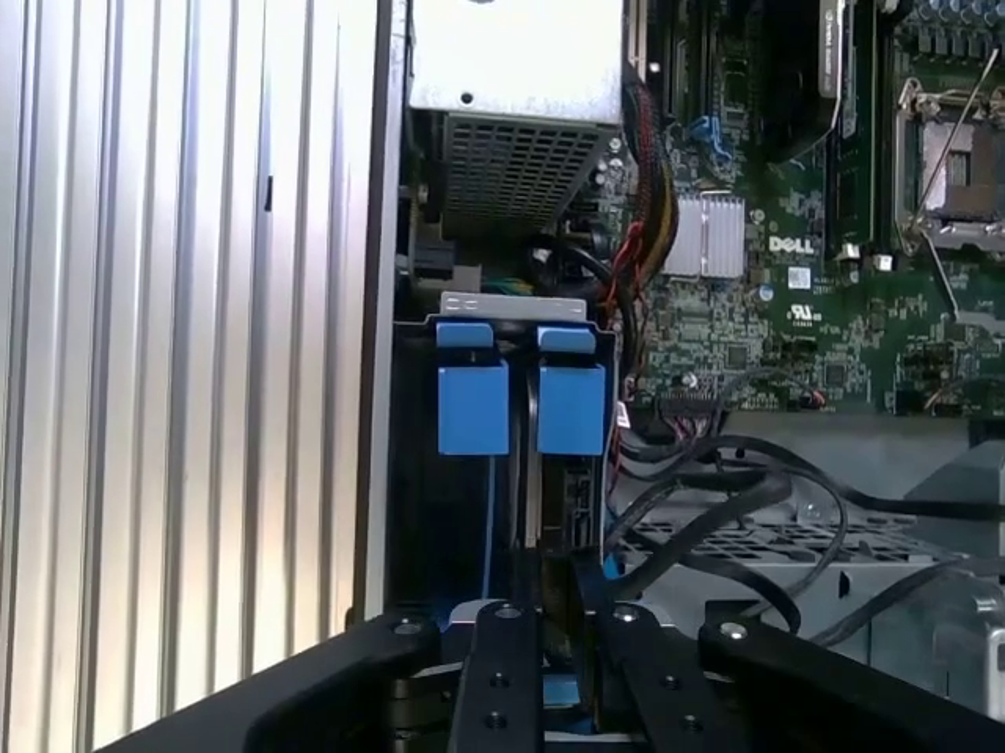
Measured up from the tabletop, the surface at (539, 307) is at 0.150 meters.
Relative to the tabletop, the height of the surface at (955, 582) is 0.136 meters.
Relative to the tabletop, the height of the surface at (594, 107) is 0.161 meters.
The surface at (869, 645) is 0.095 meters above the tabletop.
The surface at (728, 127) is 0.021 meters above the tabletop.
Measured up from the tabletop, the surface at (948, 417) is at 0.018 meters.
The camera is 0.332 meters above the tabletop.
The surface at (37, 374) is 0.000 meters above the tabletop.
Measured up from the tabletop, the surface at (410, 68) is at 0.160 meters.
